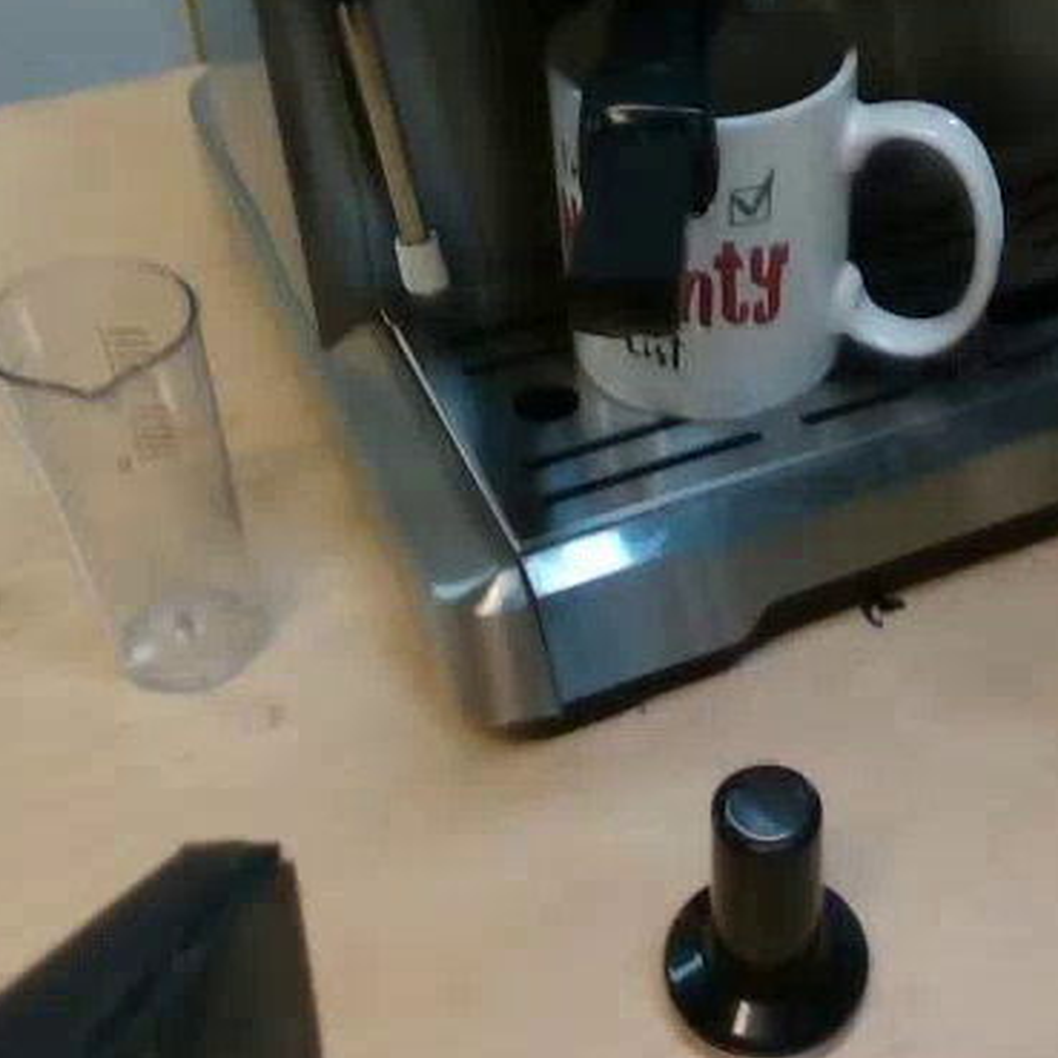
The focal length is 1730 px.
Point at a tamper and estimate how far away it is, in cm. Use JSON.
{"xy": [766, 930], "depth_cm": 39.1}
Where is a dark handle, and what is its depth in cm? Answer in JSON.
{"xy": [643, 130], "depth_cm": 33.4}
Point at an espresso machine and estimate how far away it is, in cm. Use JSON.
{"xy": [1019, 1], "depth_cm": 55.2}
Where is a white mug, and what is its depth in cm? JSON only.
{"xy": [752, 256], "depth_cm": 45.2}
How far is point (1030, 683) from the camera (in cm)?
49.6
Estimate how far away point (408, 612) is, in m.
0.51
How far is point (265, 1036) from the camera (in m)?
0.11
